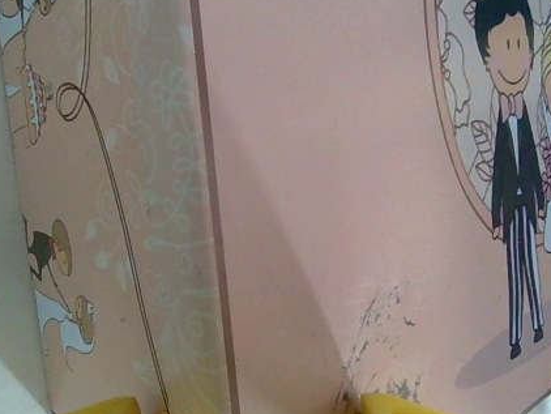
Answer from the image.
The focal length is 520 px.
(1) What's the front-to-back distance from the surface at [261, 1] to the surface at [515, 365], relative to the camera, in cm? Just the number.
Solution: 5.6
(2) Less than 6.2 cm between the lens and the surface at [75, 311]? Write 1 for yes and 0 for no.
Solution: 0
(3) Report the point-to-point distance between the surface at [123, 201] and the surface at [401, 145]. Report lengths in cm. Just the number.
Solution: 5.3
